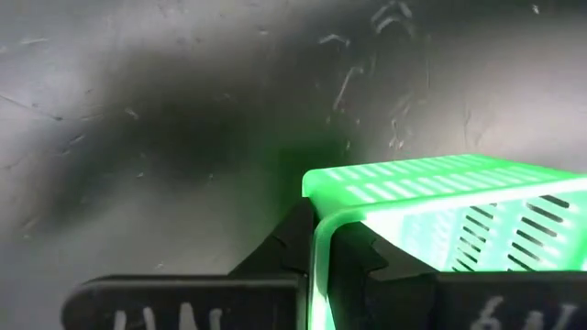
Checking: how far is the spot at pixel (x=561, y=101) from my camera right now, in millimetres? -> approx. 248 millimetres
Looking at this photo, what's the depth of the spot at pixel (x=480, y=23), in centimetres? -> approx. 18.6 centimetres
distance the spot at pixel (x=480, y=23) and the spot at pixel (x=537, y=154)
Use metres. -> approx. 0.137 metres
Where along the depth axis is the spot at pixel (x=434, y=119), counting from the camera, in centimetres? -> approx. 18.8 centimetres
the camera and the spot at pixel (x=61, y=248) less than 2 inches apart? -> no
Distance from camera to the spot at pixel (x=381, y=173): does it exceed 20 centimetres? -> no
